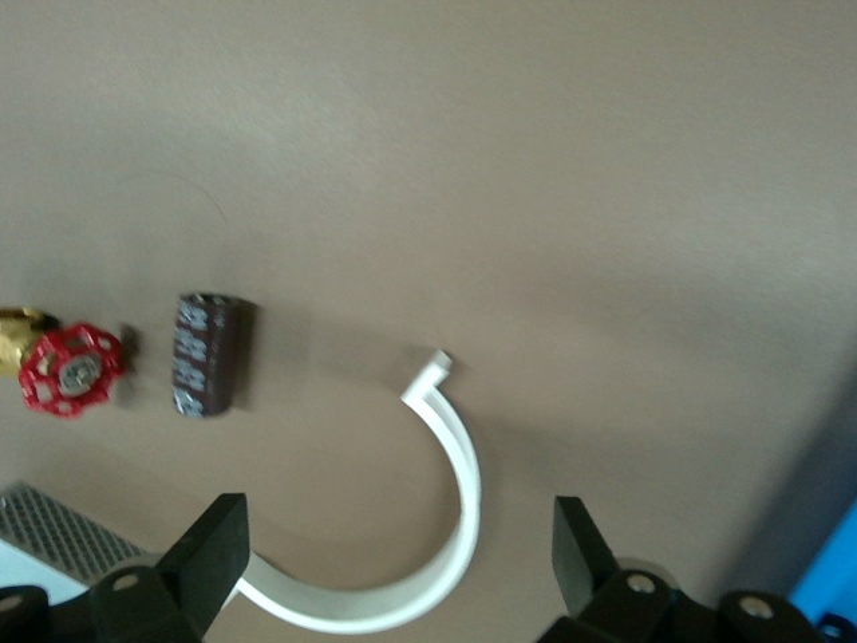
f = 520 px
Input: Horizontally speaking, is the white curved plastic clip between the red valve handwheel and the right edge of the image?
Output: yes
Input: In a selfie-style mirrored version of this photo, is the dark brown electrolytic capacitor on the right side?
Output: yes
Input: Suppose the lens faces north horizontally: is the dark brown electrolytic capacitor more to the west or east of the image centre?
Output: west
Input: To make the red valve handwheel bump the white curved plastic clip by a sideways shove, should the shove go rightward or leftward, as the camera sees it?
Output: rightward
